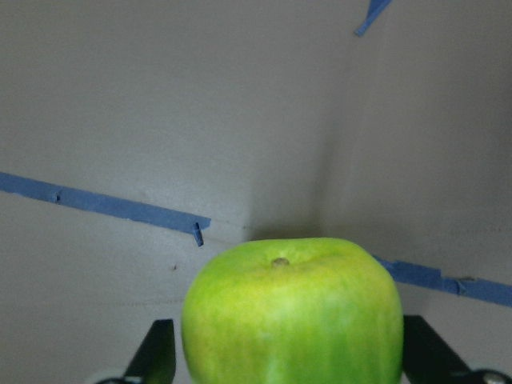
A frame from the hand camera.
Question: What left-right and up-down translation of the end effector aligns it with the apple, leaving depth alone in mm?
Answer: 0 right; 21 up

